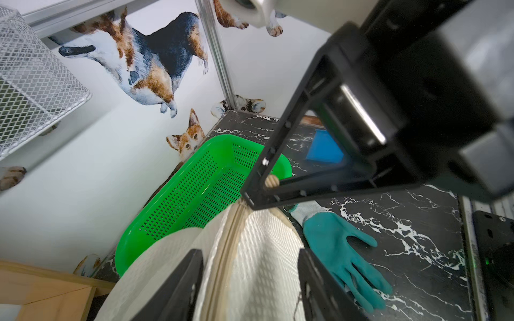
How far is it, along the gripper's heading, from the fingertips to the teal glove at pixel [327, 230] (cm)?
Close to 22.7 cm.

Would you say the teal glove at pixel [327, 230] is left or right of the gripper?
Right for the teal glove at pixel [327, 230].

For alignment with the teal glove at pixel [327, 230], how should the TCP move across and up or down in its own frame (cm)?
Shift 17.1 cm to the right and 23.0 cm down.

